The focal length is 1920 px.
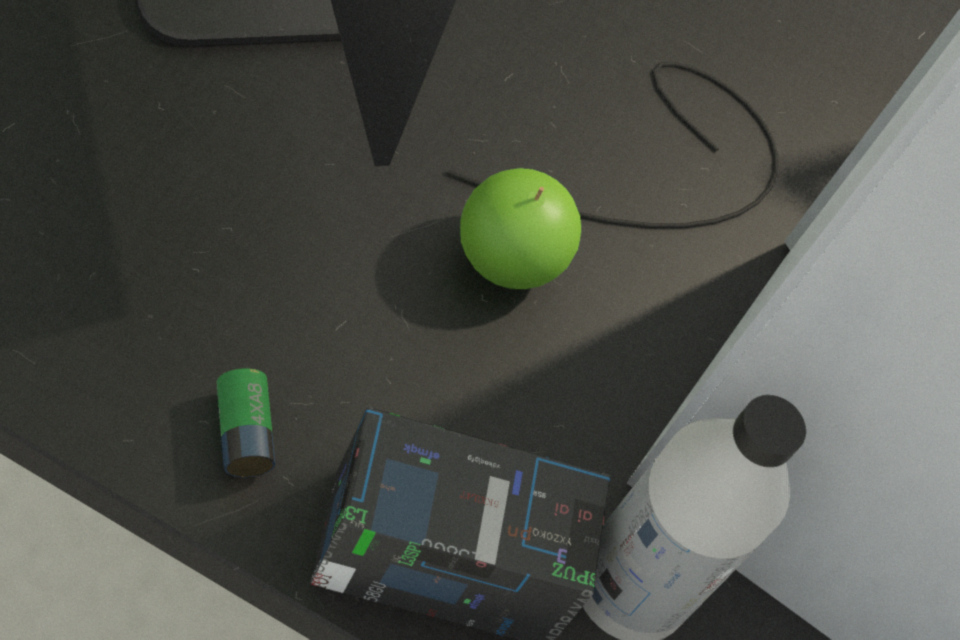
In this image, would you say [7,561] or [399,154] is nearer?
[399,154]

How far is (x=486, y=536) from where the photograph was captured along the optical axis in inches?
36.20

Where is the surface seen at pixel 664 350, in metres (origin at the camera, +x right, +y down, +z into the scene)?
(0.105, 0.017, 1.094)

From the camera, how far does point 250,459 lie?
3.171 ft

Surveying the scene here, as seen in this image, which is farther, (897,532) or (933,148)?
(897,532)

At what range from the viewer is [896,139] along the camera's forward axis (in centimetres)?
76.9

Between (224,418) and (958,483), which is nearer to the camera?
(958,483)

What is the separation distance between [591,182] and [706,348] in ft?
0.403

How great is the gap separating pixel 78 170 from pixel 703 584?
407 millimetres

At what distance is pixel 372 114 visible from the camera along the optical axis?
978 millimetres

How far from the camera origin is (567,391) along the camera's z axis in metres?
1.063

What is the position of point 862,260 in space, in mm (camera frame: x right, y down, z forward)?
(164, -25, 821)

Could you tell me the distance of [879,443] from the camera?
2.944 feet

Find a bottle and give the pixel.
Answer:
[694, 518]

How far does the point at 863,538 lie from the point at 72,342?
0.416 metres

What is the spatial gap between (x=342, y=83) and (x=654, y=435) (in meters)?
0.277

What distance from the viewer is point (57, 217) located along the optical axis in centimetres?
103.1

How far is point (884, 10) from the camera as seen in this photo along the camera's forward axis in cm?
127.7
